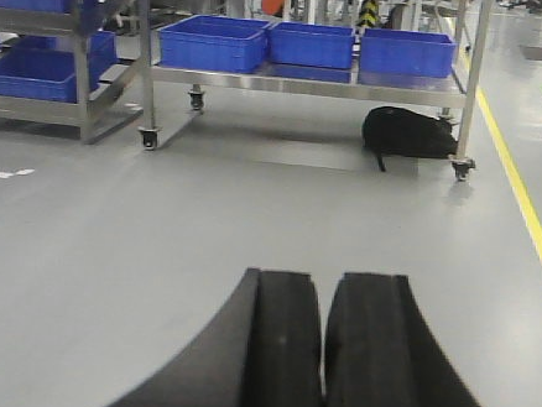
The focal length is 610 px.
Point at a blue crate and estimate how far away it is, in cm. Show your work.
Location: (389, 51)
Edge pixels: (362, 49), (453, 56)
Size in the image = sqrt((453 - 362)^2 + (56 - 49)^2) = 91 px
Real size: about 43.2 cm
Depth = focal length * real size / size in the image = 610 * 43.2 / 91 = 289.6 cm
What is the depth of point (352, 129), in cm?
334.6
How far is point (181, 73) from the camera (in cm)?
272.5
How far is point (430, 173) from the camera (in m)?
2.76
